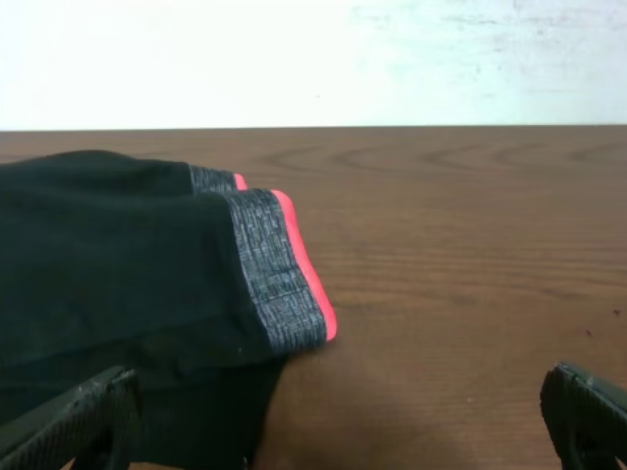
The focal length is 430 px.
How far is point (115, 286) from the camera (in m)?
0.208
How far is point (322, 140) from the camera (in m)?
0.569
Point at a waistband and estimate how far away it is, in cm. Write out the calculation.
Location: (265, 267)
Endpoints: (243, 273), (306, 249)
Span in the image = √((306 - 243)² + (273 - 249)²) = 67 px
Real span ≈ 4.2 cm
Depth = focal length × real span / span in the image = 430 × 4.2 / 67 = 27.0 cm
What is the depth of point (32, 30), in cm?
51.4
